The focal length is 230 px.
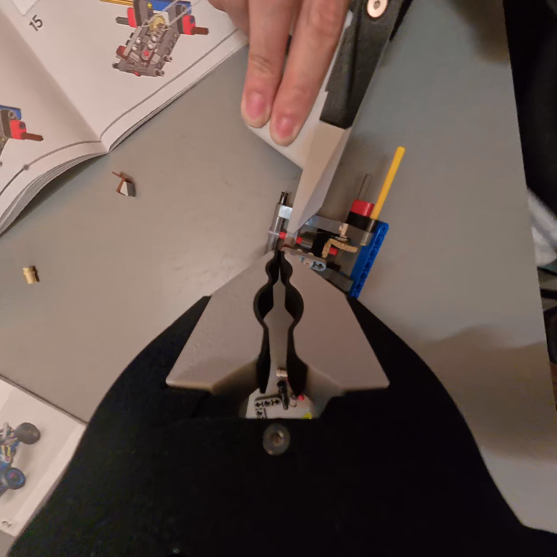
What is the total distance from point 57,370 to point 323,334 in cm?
23.1

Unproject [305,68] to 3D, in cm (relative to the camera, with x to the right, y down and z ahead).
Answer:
(1.1, -9.0, 10.0)

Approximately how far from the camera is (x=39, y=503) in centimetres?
20.8

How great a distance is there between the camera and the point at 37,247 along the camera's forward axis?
174 mm

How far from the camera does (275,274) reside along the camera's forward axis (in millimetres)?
125

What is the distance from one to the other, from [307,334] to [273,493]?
44 mm

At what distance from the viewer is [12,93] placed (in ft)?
0.47

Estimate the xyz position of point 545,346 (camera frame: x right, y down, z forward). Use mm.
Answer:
(220, 56, 192)

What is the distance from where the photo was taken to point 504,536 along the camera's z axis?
0.133ft

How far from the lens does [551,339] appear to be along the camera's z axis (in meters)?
0.24

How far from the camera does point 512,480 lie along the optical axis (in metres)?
0.21

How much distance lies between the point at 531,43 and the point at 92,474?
0.31 m

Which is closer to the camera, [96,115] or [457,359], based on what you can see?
[96,115]

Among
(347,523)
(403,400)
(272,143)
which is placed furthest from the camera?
(272,143)

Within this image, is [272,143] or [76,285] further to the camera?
[76,285]

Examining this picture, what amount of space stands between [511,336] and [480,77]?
0.637 feet

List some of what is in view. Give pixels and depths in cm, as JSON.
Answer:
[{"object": "leaflet", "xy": [18, 452], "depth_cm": 19.9}, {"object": "open instruction booklet", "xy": [90, 75], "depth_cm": 15.3}]

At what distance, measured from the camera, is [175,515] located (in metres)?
0.04
